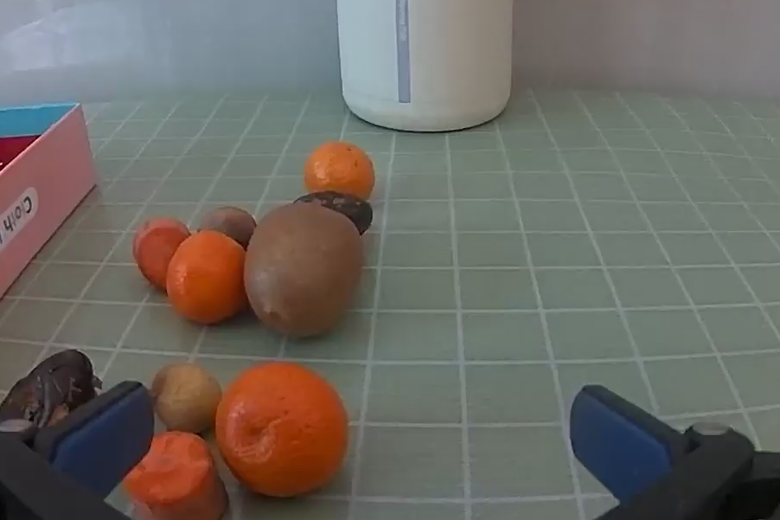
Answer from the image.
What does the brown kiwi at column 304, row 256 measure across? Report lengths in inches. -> About 1.8 inches, judging by the image.
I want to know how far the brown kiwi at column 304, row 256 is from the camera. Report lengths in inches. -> Around 9.6 inches.
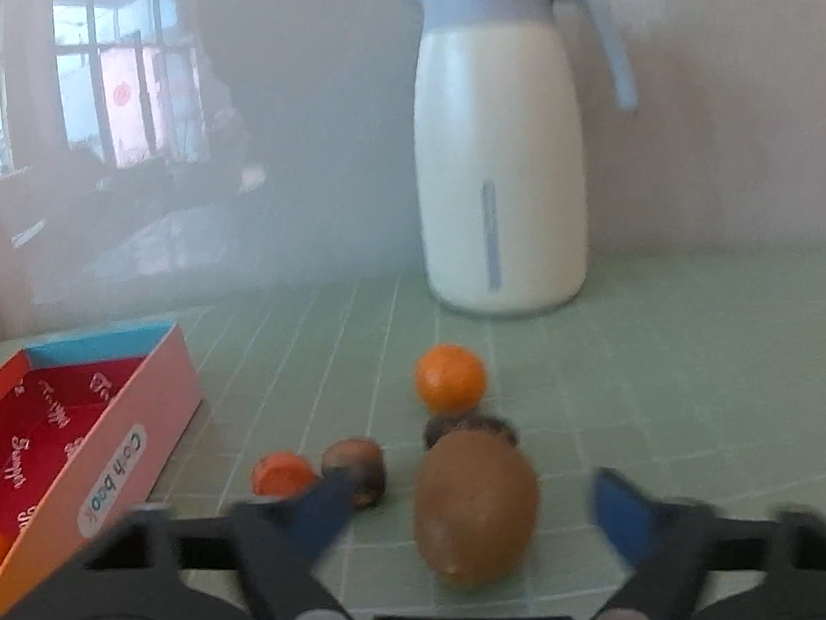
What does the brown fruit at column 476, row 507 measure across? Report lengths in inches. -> About 1.7 inches, judging by the image.
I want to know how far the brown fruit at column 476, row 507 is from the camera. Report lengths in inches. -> Around 6.5 inches.
